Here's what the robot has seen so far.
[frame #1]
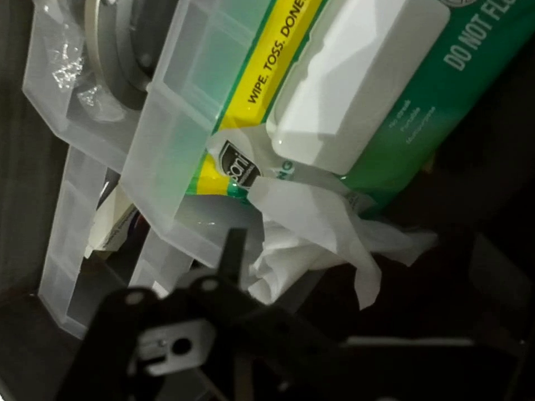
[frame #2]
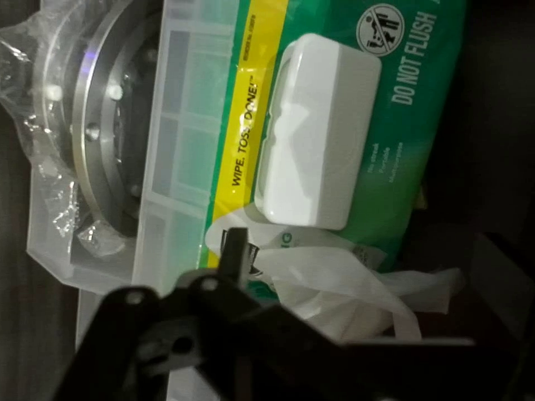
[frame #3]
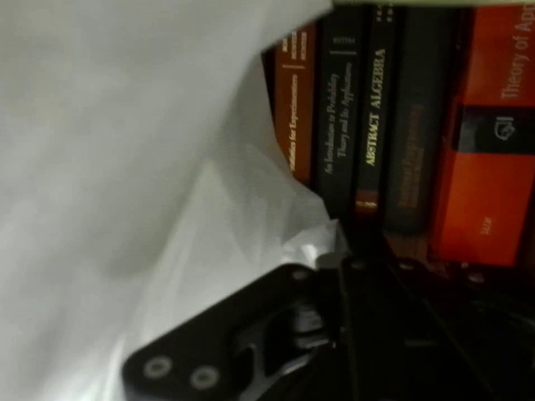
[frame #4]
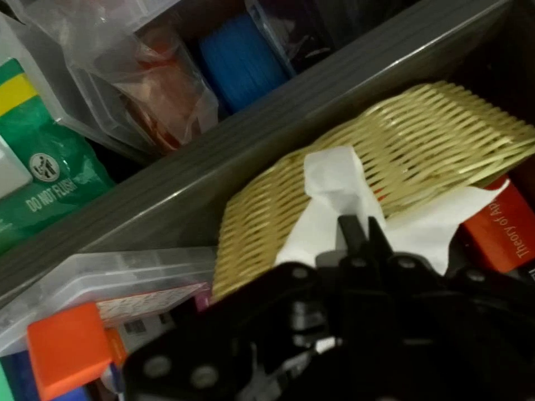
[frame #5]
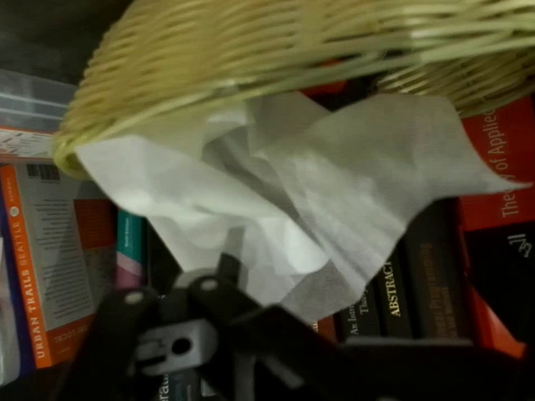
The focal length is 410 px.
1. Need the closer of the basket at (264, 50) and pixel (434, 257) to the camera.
The basket at (264, 50).
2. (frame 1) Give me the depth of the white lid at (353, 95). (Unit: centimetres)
21.9 cm.
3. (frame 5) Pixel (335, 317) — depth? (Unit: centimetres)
29.8 cm.
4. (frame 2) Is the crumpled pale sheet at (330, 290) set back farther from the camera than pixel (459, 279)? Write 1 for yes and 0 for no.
0
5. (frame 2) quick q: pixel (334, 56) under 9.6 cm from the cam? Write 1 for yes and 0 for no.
0
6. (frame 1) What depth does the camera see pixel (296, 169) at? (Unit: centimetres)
24.6 cm.
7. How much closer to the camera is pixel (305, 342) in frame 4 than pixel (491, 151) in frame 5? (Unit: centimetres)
10.9 cm.
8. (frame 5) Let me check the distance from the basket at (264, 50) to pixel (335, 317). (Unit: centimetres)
23.1 cm.
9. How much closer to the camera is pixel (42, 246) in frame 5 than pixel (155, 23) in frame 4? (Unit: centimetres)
5.2 cm.
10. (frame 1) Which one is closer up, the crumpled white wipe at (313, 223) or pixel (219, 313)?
Pixel (219, 313).
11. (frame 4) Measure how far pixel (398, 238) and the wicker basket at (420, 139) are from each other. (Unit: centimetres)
5.6 cm.
